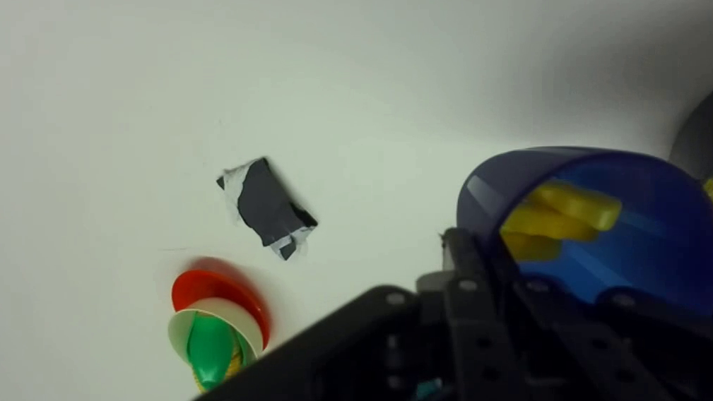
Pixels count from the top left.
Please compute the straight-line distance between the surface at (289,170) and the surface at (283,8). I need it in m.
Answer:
0.11 metres
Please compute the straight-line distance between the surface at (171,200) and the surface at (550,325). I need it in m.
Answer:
0.39 metres
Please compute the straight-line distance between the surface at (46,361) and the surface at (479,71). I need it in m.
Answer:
0.70 metres
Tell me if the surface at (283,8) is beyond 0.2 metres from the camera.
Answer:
yes
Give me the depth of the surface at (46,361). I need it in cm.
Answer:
71 centimetres
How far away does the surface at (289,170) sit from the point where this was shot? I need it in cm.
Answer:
38 centimetres
